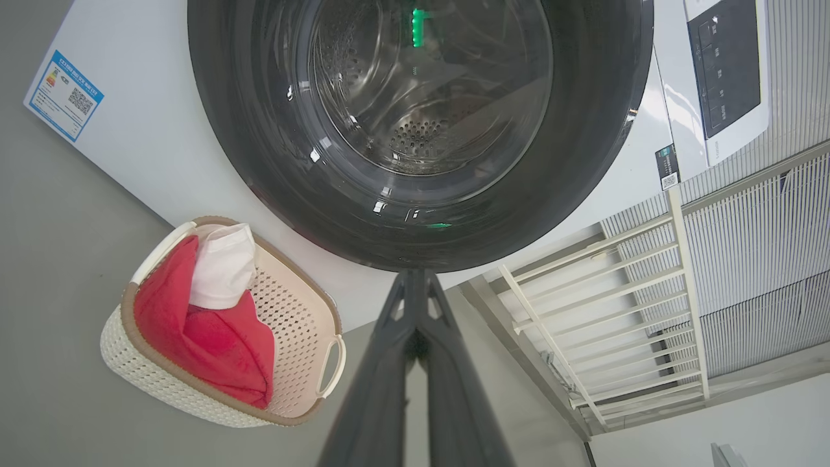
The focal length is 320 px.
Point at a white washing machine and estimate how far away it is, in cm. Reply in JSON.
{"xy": [133, 75], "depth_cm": 38.0}
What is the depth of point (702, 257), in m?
1.521
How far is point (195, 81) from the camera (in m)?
0.381
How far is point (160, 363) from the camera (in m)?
0.309
